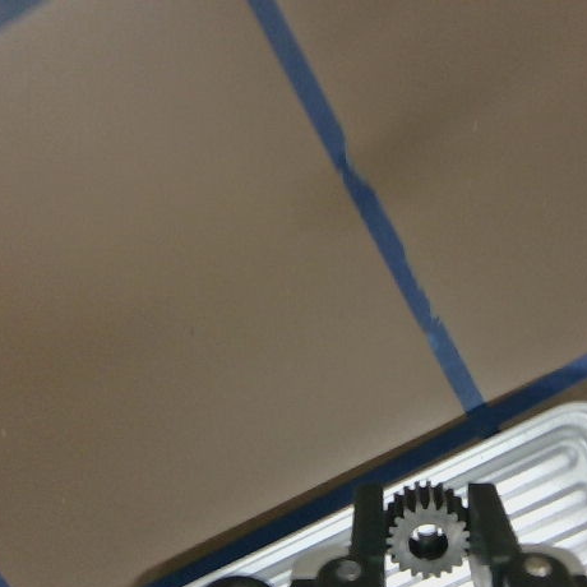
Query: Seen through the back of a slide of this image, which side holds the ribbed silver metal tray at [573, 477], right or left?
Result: left
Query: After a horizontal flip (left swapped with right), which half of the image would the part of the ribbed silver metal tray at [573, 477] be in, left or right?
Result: left
